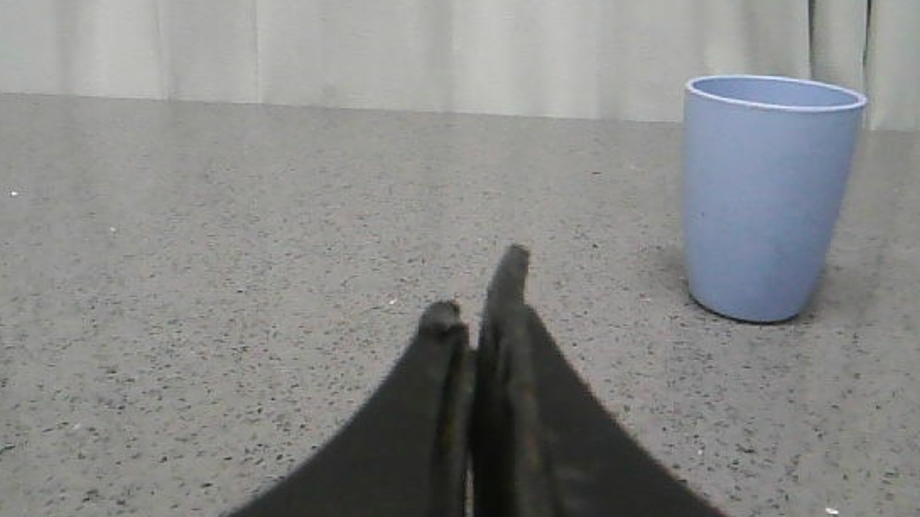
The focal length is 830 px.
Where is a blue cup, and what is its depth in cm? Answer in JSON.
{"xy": [773, 200], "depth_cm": 36.2}
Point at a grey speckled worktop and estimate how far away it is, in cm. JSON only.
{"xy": [203, 315], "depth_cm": 37.7}
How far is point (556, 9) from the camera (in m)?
0.771
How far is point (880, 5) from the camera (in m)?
0.774
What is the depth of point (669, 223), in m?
0.521
